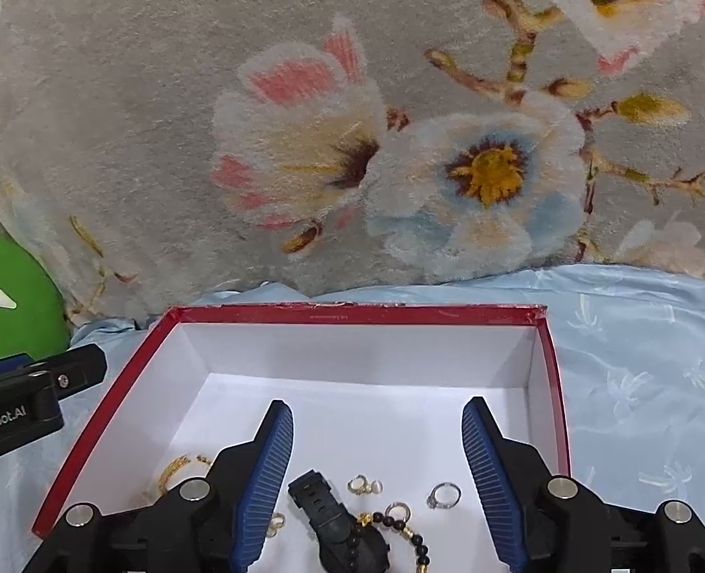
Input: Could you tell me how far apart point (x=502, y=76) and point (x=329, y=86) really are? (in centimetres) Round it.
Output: That's roughly 14 cm.
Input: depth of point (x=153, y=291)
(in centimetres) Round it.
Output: Around 50 cm.
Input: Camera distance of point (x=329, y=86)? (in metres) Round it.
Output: Estimated at 0.30 m.
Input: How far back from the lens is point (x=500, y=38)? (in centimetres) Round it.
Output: Looks like 26 cm.
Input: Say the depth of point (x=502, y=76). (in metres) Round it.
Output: The depth is 0.28 m.
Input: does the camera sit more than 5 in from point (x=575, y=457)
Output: Yes.
